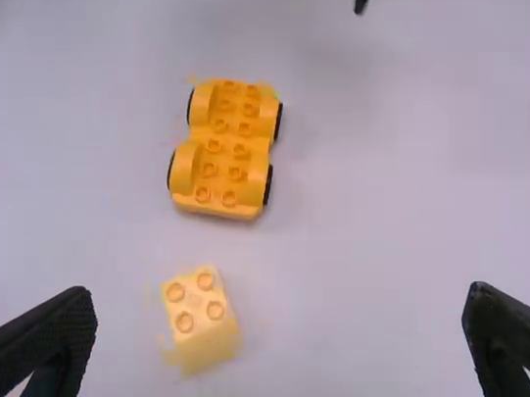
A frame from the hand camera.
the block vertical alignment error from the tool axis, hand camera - down by 83 millimeters
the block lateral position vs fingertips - left by 39 millimeters
